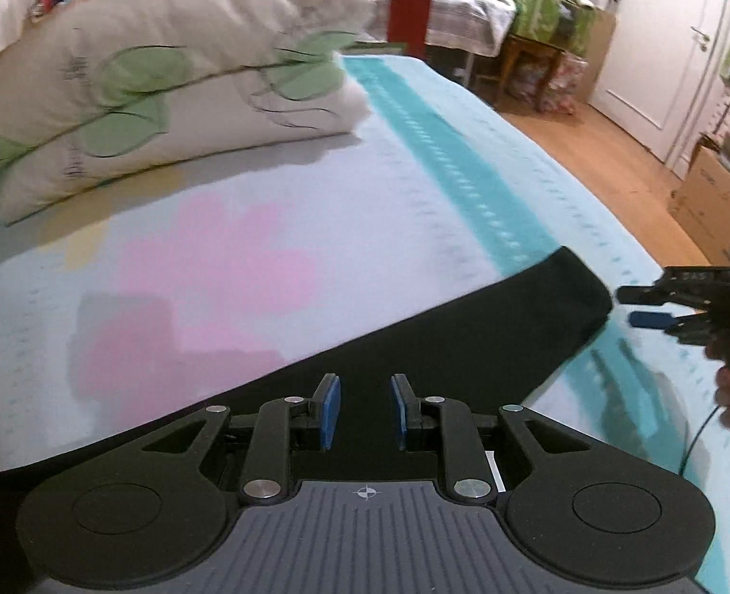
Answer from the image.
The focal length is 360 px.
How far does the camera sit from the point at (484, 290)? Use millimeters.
306 millimetres
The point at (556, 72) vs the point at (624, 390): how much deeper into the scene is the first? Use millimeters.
883 millimetres
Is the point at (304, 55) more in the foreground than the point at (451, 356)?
no
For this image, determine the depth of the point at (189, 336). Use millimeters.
265 millimetres
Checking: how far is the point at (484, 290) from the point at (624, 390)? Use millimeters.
163 millimetres
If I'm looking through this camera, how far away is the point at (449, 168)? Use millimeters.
443 millimetres
